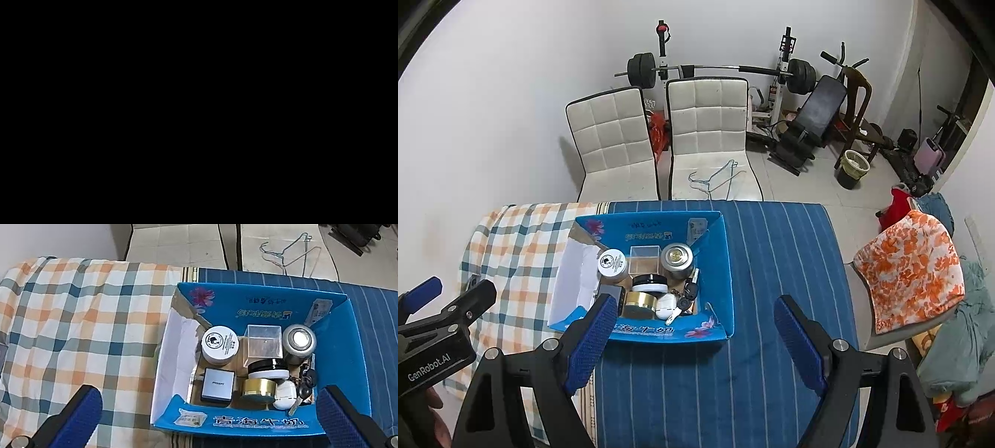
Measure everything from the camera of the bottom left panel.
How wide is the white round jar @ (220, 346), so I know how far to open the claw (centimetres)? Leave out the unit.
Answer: 6.9
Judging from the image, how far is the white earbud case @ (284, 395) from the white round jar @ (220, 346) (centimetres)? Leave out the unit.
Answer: 14.8
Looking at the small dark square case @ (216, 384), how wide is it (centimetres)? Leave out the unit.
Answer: 5.3
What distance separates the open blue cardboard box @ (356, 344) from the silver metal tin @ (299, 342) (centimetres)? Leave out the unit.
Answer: 10.7
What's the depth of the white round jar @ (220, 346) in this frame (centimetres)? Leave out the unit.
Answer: 48.0
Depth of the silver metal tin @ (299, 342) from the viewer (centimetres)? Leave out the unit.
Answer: 46.3
